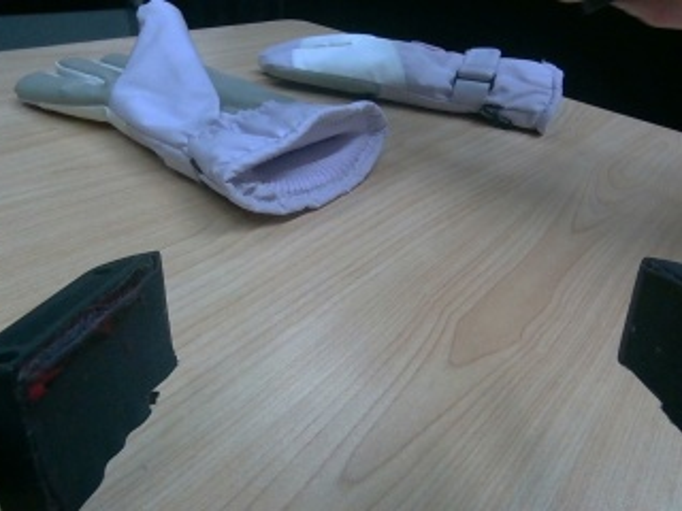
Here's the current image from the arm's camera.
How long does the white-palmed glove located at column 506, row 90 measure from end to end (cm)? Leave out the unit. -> 22.6
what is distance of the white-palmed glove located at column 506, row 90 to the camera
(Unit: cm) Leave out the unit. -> 35.4
